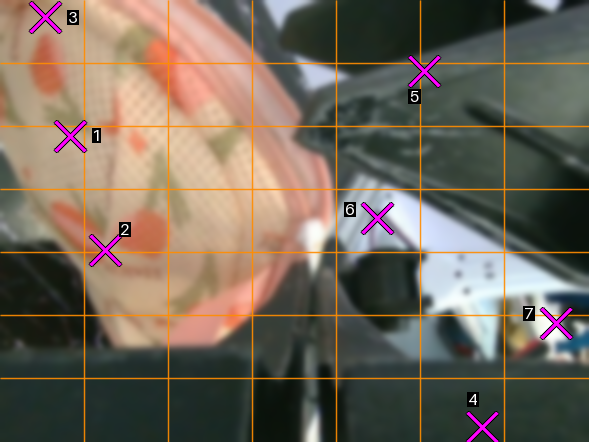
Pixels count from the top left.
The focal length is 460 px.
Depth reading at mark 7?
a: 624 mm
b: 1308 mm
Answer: b
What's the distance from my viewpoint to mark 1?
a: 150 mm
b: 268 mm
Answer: a
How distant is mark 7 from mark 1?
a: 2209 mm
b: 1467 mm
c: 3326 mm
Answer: b
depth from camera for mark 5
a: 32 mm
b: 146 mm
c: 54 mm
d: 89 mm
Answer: d
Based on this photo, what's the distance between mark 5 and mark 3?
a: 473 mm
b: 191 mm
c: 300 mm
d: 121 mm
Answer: d
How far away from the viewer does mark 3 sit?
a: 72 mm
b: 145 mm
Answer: b
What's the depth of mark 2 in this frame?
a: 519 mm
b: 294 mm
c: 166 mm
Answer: c
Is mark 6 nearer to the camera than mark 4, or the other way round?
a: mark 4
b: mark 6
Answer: a
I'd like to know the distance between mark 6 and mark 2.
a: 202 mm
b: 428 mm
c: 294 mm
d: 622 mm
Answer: d
